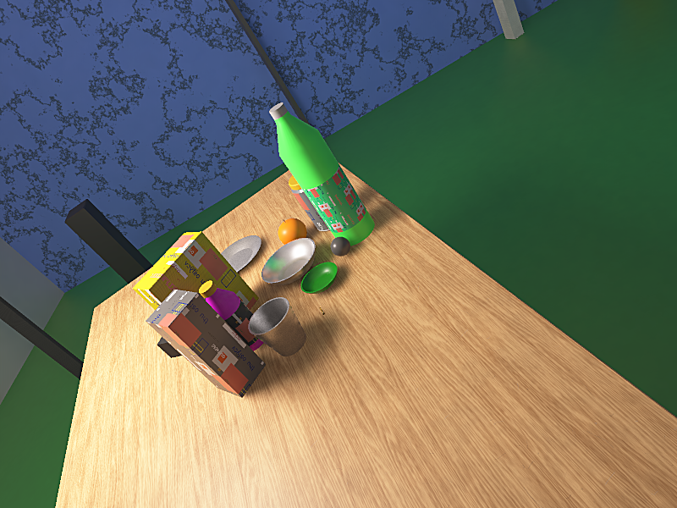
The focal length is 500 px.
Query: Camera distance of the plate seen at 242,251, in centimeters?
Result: 127.1
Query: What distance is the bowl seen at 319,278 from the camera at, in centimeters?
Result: 100.1
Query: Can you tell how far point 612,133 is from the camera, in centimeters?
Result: 223.6
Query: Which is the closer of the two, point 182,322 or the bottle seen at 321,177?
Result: point 182,322
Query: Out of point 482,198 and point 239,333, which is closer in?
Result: point 239,333
